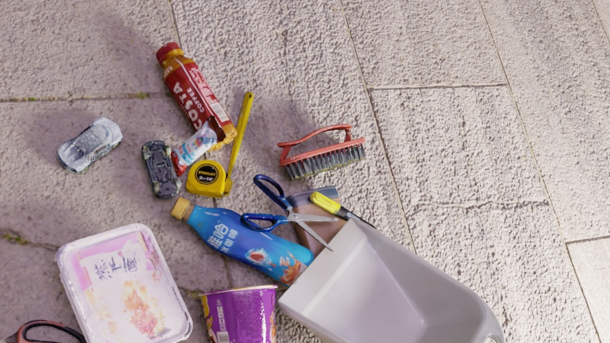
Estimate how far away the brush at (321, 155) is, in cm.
100.1
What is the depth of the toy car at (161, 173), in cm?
91.5
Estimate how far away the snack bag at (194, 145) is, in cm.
92.2
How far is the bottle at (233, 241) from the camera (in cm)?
90.8
